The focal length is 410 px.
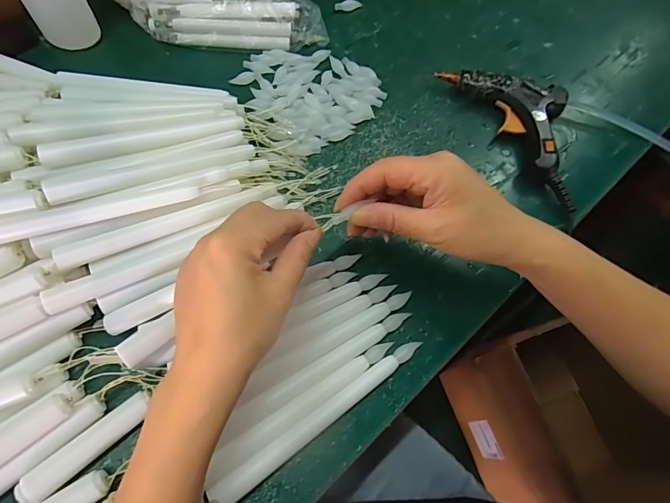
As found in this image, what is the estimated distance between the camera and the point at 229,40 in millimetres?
408

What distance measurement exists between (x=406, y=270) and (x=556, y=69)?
298mm

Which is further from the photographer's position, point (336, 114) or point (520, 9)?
point (520, 9)

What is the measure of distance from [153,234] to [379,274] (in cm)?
17.6

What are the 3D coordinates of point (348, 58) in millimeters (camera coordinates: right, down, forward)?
(14, -200, 421)

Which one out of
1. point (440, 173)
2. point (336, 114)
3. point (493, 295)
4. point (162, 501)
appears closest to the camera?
point (162, 501)

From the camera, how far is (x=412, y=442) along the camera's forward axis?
48.2 cm

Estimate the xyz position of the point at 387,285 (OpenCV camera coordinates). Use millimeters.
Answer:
(42, 27, 325)

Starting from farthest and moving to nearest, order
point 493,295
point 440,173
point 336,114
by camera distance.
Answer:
point 336,114 > point 493,295 > point 440,173

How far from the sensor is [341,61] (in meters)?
0.414

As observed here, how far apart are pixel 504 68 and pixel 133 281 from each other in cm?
41.7

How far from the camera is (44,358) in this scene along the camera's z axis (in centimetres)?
27.3

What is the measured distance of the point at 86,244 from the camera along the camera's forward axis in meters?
0.283

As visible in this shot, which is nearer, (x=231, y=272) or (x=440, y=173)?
(x=231, y=272)

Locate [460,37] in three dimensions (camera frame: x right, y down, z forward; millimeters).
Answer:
(136, -232, 447)

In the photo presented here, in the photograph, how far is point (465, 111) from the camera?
40.5 cm

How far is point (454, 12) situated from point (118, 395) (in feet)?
1.643

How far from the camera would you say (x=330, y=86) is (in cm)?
39.7

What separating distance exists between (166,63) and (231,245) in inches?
11.04

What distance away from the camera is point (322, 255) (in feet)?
1.105

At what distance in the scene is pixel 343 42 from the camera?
431 millimetres

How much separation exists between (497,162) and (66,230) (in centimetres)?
36.4

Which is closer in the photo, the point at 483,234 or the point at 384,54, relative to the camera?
the point at 483,234
